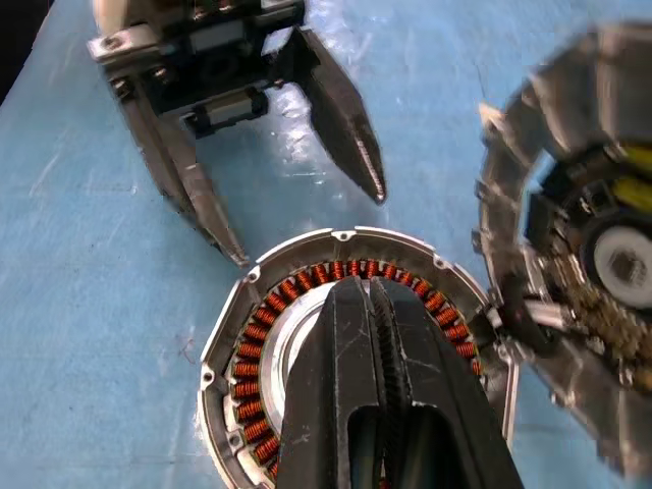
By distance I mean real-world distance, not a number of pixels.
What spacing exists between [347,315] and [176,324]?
103mm

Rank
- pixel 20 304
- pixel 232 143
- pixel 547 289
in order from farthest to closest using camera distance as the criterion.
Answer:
pixel 232 143 → pixel 20 304 → pixel 547 289

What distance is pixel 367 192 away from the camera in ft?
0.472

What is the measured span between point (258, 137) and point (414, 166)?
3.08 inches

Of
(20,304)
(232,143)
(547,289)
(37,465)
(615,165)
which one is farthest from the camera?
(232,143)

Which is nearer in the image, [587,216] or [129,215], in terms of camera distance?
[587,216]

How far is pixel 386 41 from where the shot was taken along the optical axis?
9.31 inches

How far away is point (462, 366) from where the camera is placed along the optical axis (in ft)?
0.227

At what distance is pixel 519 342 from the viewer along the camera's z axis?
120 mm

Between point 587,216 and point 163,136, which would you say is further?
point 163,136

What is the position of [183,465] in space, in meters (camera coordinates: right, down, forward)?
(-0.045, 0.073, 0.133)

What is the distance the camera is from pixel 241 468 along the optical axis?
0.369ft

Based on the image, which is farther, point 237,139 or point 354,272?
point 237,139

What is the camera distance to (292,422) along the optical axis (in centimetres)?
5.9

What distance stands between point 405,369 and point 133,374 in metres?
0.119

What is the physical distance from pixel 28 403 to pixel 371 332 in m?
0.140

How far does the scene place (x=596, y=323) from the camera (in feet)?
0.325

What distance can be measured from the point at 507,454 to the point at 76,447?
0.141 meters

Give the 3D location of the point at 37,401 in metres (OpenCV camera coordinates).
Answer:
(-0.101, 0.056, 0.143)

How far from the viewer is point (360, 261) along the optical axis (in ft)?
0.453

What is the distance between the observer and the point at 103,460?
0.440ft

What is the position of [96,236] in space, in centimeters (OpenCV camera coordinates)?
(-9.8, -0.4, 17.6)
